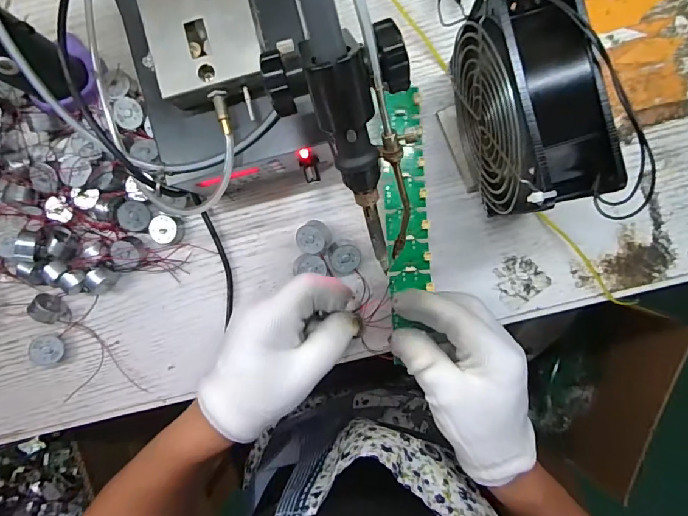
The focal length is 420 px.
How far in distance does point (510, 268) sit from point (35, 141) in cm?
38.8

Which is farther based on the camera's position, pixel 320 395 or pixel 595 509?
pixel 595 509

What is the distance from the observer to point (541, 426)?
0.885 meters

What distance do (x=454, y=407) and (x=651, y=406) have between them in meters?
0.672

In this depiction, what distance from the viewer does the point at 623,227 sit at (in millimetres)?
323

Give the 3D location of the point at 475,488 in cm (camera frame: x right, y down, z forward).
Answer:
(9.3, 16.3, 29.8)

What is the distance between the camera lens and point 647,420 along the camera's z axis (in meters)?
0.731

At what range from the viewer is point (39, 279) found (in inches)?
13.02

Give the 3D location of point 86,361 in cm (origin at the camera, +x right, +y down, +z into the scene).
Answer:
(-21.6, 8.6, 35.3)

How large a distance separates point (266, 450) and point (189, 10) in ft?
1.463

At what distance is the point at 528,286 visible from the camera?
0.331 meters

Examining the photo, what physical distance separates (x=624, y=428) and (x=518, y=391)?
2.225ft

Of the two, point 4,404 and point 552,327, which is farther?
point 552,327

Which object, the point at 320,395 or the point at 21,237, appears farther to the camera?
the point at 320,395

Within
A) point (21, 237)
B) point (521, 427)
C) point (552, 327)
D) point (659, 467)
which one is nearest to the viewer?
point (521, 427)

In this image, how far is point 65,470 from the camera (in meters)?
0.496

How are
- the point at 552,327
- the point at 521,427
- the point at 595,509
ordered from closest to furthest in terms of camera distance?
the point at 521,427 → the point at 552,327 → the point at 595,509

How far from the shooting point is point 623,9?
317 mm

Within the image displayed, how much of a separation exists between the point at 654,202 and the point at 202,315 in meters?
0.367

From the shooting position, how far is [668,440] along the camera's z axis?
103.4 centimetres

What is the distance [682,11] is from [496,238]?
0.705 feet

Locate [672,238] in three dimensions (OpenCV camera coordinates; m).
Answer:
(0.252, -0.015, 0.321)

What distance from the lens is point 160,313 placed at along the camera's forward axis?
0.348m
